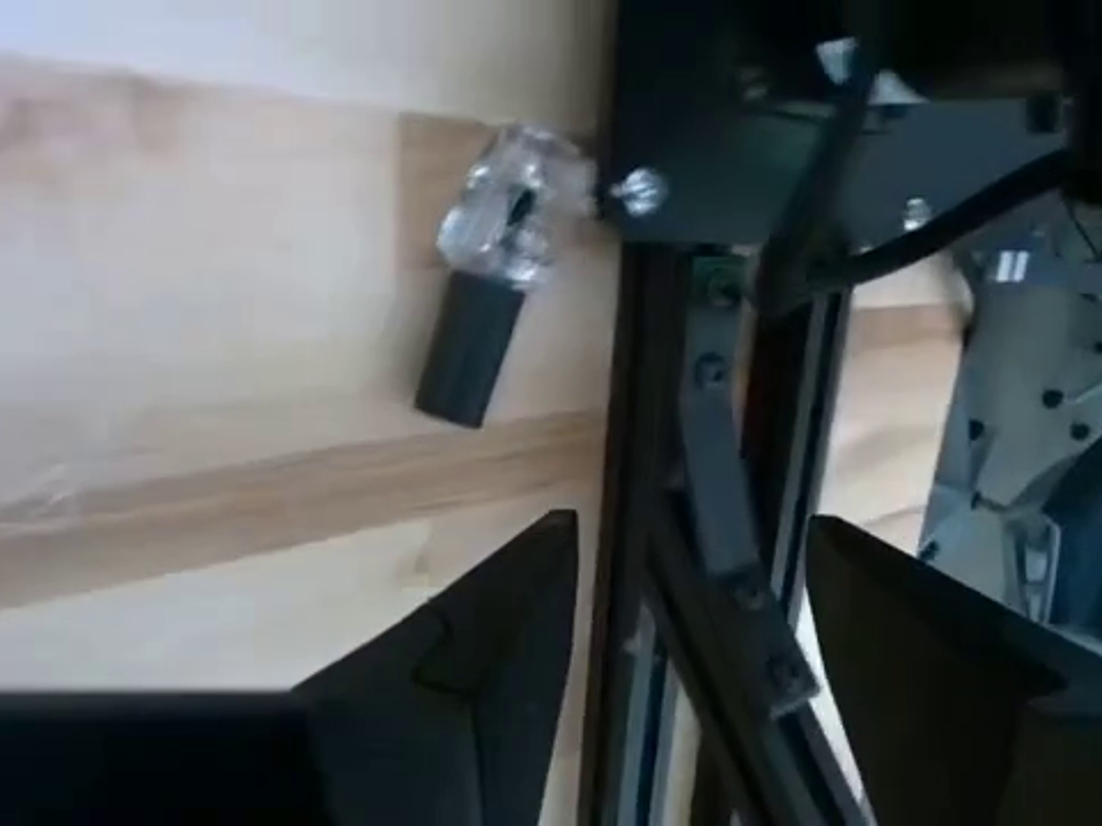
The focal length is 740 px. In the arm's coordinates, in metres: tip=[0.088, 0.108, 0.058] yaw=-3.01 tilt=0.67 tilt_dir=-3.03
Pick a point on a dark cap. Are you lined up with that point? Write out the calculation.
Dark cap: at (480, 274)
Spot straight below the gripper: (481, 416)
Gap right in the picture: about 0.004 m
Gap up in the picture: about 0.029 m
Picture right, in the arm's axes = (cos(yaw), sin(yaw)) = (cos(-3.01), sin(-3.01)) = (-0.991, -0.131)
Picture up, in the arm's axes = (-sin(yaw), cos(yaw)) = (0.131, -0.991)
Move = gap right * picture right + gap up * picture up = 0.004 * (-0.991, -0.131) + 0.029 * (0.131, -0.991) = (0.000, -0.029) m
Target = tip + move = (0.088, 0.108) + (0.000, -0.029) = (0.088, 0.079) m
Distance to move = sqrt(0.000^2 + (-0.029)^2) = 0.029 m
Lined up (within 0.02 m)? 0.029 >= 0.02, so no
